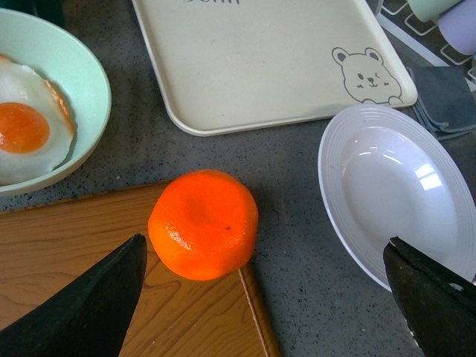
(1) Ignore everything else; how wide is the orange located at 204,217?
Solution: 0.07 m.
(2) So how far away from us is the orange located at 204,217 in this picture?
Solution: 0.18 m.
